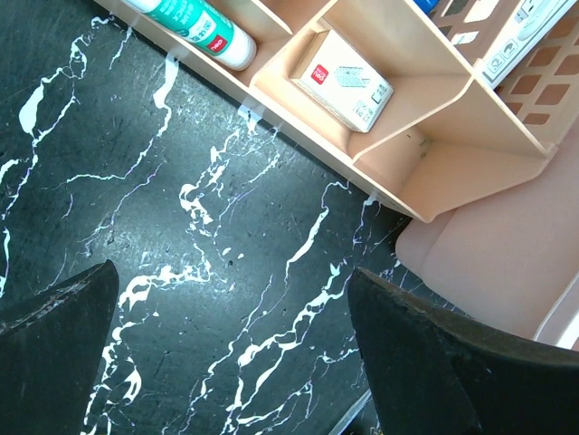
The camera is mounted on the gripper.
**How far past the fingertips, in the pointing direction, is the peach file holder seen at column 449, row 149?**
0.142 m

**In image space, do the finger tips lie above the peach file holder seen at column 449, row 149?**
No

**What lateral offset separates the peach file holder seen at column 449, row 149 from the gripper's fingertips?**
Right by 0.157 m

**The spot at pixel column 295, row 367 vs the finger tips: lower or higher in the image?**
Lower

